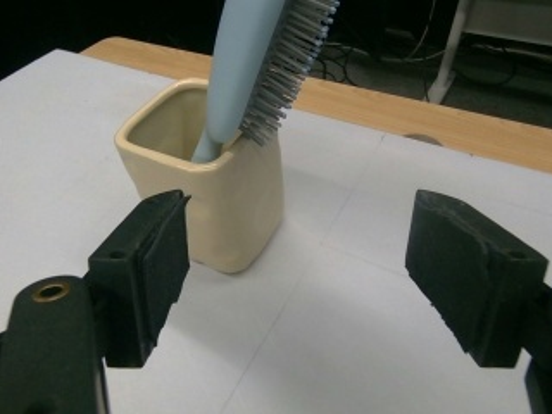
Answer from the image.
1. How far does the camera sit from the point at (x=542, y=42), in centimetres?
137.2
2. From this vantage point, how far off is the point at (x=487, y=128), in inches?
15.7
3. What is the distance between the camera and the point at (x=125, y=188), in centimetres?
34.7
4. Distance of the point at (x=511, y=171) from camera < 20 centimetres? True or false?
False.
